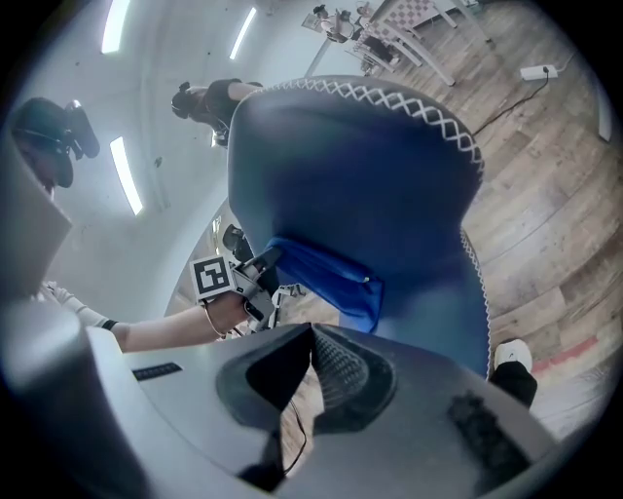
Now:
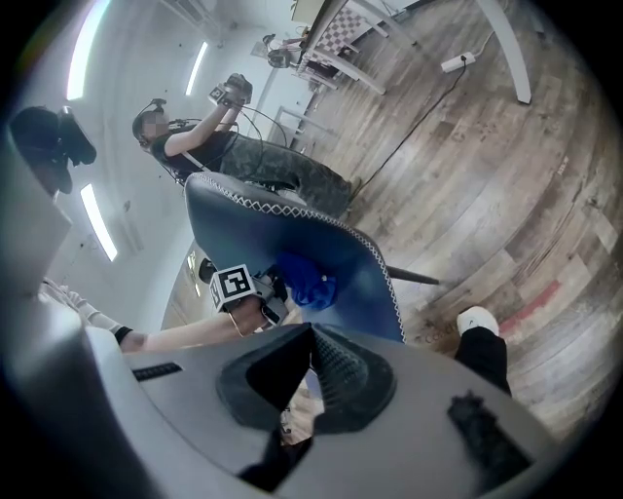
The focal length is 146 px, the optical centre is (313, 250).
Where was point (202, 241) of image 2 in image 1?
[241, 198]
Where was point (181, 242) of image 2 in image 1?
[209, 205]
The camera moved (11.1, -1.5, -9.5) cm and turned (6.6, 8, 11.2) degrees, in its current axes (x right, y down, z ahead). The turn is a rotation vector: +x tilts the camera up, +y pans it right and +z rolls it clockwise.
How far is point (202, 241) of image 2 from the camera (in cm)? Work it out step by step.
Match in image 1: (241, 198)
Lens distortion: too large to triangulate
Estimated depth ≈ 35.5 cm
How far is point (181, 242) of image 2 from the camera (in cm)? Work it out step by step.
Match in image 1: (209, 205)
Lens distortion: too large to triangulate
Estimated depth ≈ 311.3 cm
